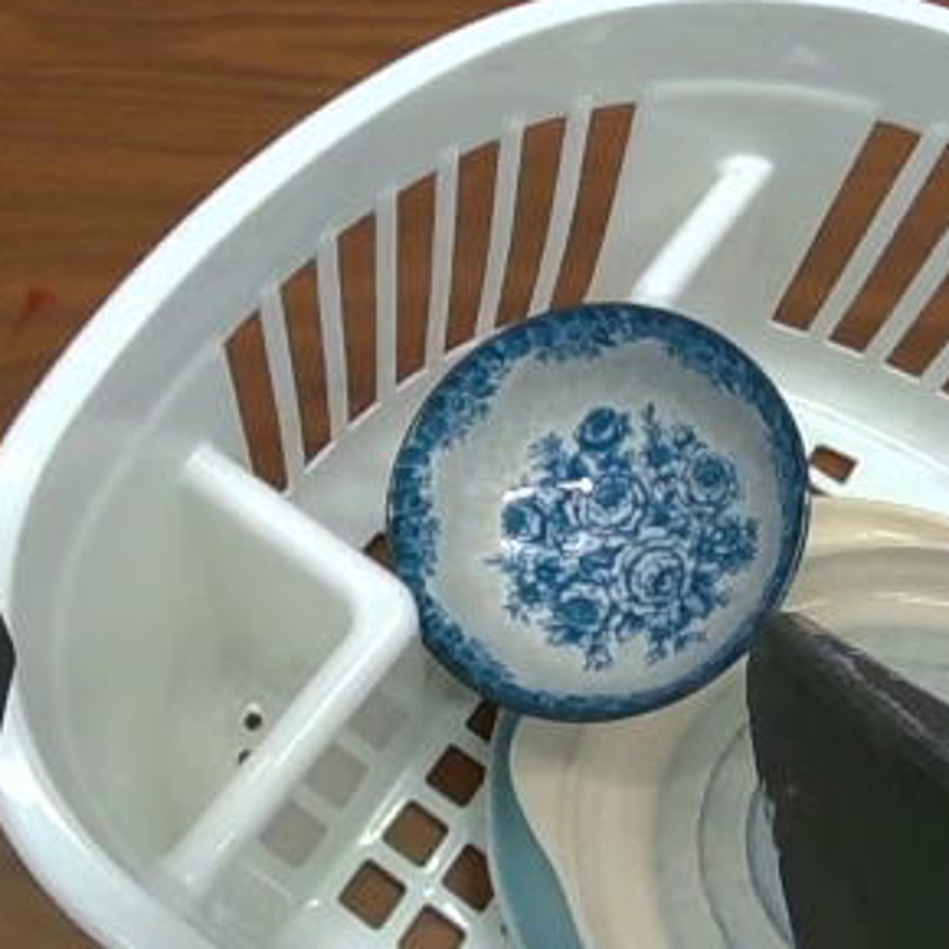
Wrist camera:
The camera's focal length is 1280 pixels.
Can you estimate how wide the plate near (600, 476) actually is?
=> 11.6 cm.
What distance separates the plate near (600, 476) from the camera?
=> 39.8 cm.
